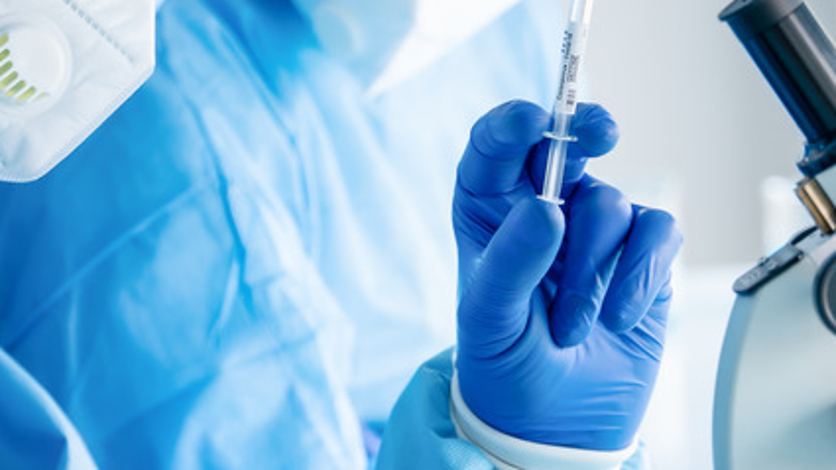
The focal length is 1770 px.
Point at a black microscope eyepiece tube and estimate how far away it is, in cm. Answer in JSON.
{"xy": [807, 71], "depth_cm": 53.1}
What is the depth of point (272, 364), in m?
0.80
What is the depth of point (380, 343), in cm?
92.9
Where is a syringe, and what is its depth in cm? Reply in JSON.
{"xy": [569, 77], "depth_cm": 61.6}
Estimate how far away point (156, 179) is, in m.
0.81
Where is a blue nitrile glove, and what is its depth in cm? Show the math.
Location: (557, 288)
Opposite edges: (526, 103), (581, 445)
Size in the image = sqrt((581 - 526)**2 + (445 - 103)**2) = 346 px
Real size ~ 11.8 cm
Depth = focal length * real size / size in the image = 1770 * 11.8 / 346 = 60.4 cm
